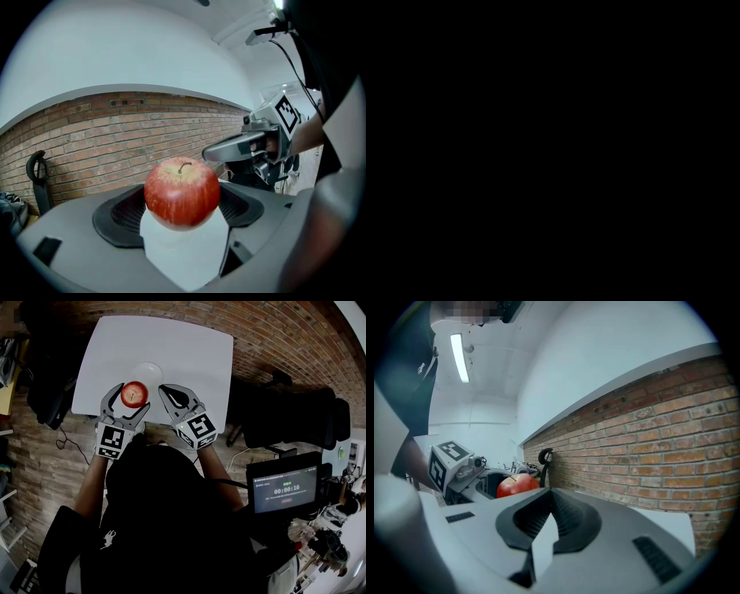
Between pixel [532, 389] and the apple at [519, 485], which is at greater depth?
pixel [532, 389]
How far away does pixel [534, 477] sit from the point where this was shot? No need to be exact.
48 inches
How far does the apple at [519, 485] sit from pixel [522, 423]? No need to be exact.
72 inches
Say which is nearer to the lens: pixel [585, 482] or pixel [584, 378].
pixel [584, 378]
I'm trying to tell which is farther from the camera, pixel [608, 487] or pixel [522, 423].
pixel [522, 423]
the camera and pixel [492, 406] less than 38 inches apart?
no
